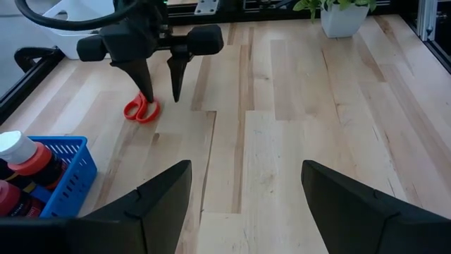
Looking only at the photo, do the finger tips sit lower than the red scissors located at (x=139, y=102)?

yes

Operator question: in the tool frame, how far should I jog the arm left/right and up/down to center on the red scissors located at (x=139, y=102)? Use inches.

left 6.1 inches / down 1.2 inches

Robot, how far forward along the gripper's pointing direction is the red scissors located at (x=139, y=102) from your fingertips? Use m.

about 0.267 meters

